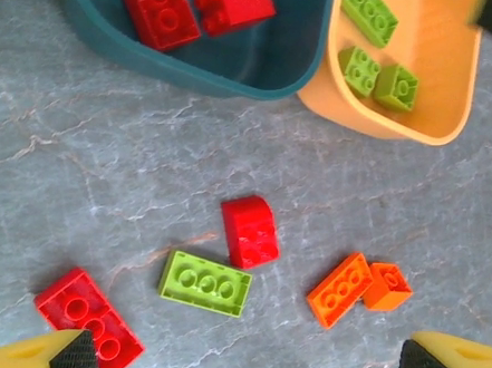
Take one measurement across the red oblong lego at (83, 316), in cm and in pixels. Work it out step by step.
Real size ≈ 6.6 cm
Opposite edges: (55, 282), (125, 367)
Size in pixels = √((125 − 55)² + (367 − 282)²) = 110 px
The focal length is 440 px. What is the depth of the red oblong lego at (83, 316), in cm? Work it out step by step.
Depth = focal length × real size ÷ size in pixels = 440 × 6.6 ÷ 110 = 26.4 cm
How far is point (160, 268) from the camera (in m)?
0.296
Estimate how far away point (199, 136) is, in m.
0.311
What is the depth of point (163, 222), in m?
0.297
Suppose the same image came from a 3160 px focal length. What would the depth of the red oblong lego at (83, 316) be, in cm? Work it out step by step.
Depth = focal length × real size ÷ size in pixels = 3160 × 6.6 ÷ 110 = 189.6 cm
